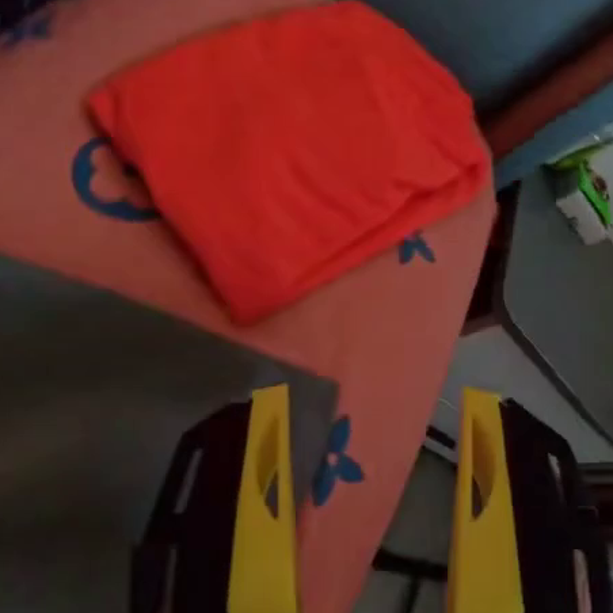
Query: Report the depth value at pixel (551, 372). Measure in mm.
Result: That's 410 millimetres.
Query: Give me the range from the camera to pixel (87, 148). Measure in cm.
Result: The camera is 21.9 centimetres from pixel (87, 148).
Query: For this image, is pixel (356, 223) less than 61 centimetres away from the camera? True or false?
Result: true
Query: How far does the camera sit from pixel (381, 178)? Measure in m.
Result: 0.266 metres from the camera.
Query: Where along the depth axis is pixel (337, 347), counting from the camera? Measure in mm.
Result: It's 238 millimetres away.
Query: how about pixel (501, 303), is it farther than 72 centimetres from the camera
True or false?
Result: false
